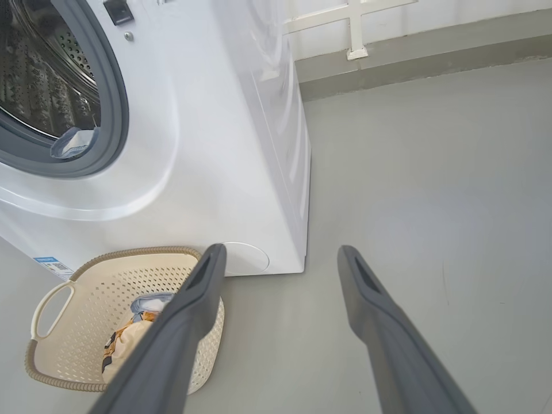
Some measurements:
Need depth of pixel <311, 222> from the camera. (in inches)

24.5

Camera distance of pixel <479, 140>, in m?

0.655

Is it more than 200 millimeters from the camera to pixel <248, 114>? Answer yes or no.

yes

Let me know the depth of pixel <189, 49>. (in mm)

261

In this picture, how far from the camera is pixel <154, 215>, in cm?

44.5

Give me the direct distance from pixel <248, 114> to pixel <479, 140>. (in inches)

24.3

